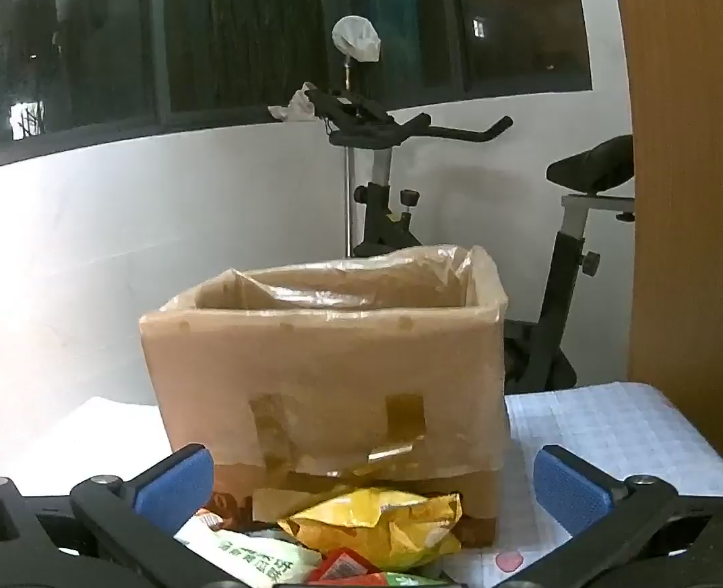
(1) Which of these is closer to the viewer: the surface at x=38, y=180 or the surface at x=317, y=137? Answer in a sentence.
Solution: The nearer one is the surface at x=38, y=180.
(2) Which of these is closer to the viewer: the surface at x=410, y=63 or the surface at x=81, y=80? Answer in a sentence.
Solution: The nearer one is the surface at x=81, y=80.
(3) Which of these is closer to the viewer: the surface at x=32, y=337 or the surface at x=475, y=101? Answer in a sentence.
Solution: The nearer one is the surface at x=32, y=337.
(4) Tell me the distance from the viewpoint to the surface at x=465, y=212. Tell me briefly.
Solution: Around 1.49 meters.
(5) What's the straight distance from the surface at x=81, y=80 over to the surface at x=317, y=137? Answer in a sentence.
Solution: It comes to 0.86 meters.
